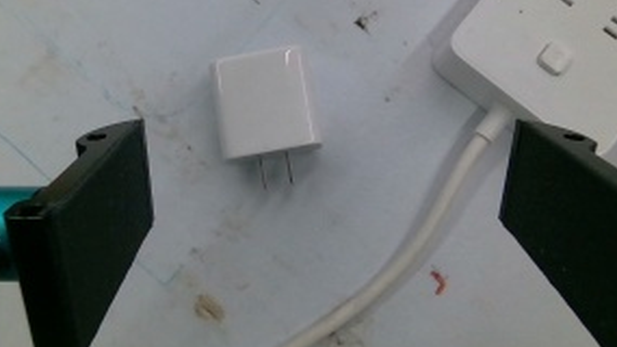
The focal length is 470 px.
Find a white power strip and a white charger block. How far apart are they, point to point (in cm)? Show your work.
White power strip: at (574, 37), depth ~ 21.4 cm
White charger block: at (260, 81), depth ~ 21.9 cm
Difference in the image plane ~ 14.5 cm
Depth difference = 21.9 - 21.4 = 0.5 cm
Total distance = sqrt(difference in the image plane**2 + depth difference**2) = sqrt(14.5**2 + 0.5**2) = 14.5 cm
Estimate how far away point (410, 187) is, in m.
0.23
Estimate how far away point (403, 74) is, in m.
0.24
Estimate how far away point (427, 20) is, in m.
0.25
